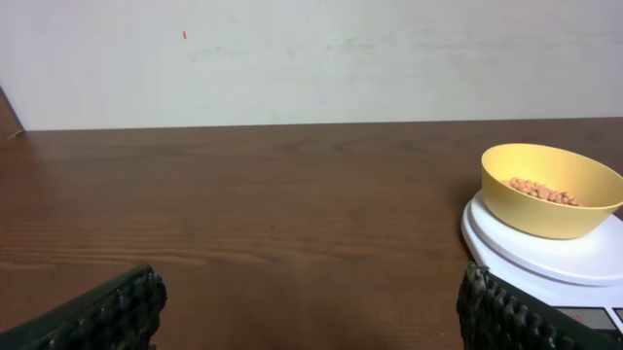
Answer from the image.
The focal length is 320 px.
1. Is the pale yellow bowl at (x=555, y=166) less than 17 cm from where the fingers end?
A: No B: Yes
A: No
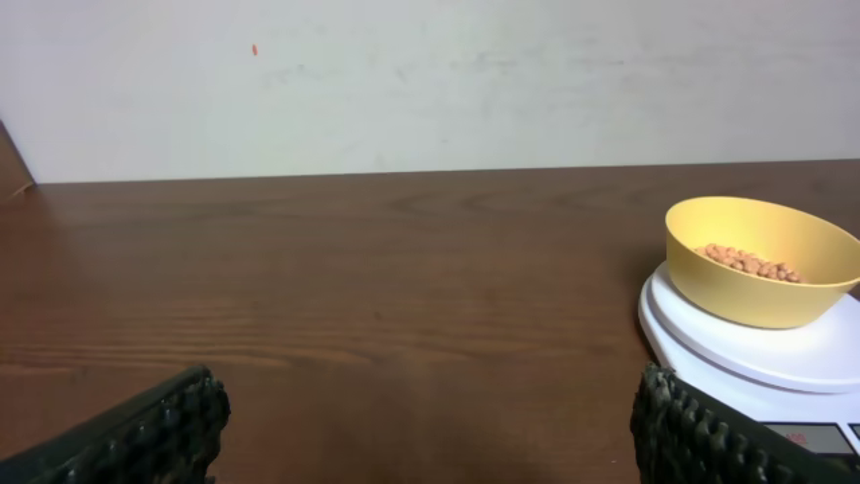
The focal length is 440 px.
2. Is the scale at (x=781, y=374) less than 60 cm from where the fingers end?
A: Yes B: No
A: Yes
